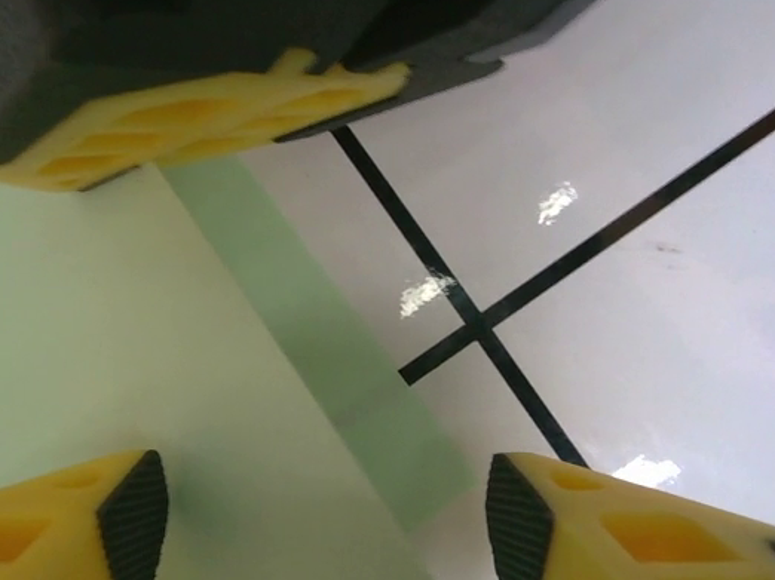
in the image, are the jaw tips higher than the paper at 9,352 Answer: no
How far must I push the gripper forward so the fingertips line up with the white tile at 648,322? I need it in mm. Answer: 34 mm
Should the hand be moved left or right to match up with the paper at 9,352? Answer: left
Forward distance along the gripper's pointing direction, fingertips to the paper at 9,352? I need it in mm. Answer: 32 mm
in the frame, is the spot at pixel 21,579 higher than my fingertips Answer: no
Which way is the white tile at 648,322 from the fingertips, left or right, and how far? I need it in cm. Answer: 6.7 cm right
